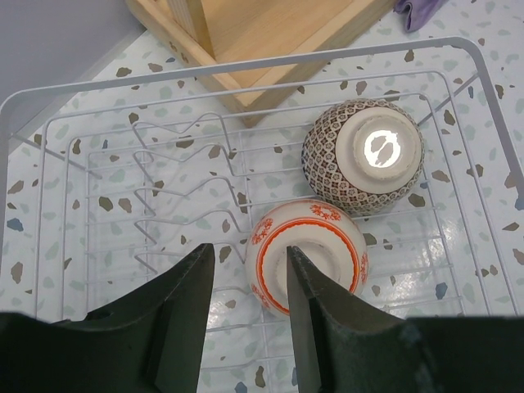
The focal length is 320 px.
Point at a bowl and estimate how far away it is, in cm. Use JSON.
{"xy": [308, 224], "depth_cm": 25.3}
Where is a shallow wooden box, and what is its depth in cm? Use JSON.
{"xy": [206, 32], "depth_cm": 34.3}
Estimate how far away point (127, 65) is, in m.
0.402
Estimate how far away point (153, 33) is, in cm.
40.0
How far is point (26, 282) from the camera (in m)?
0.339
